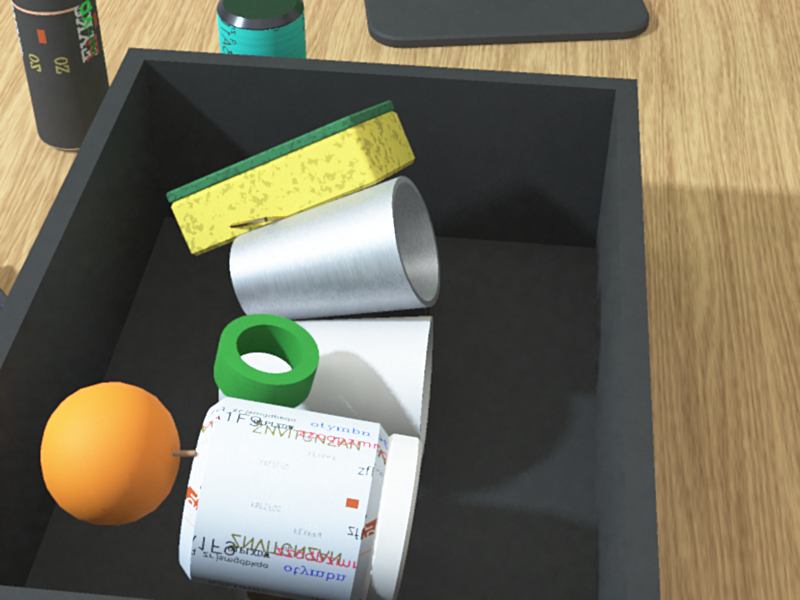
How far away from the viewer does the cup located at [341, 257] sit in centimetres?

67.2

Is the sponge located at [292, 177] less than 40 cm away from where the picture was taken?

No

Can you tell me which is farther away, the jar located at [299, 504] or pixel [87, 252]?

pixel [87, 252]

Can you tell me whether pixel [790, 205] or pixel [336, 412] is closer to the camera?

pixel [336, 412]

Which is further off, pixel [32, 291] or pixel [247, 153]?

pixel [247, 153]

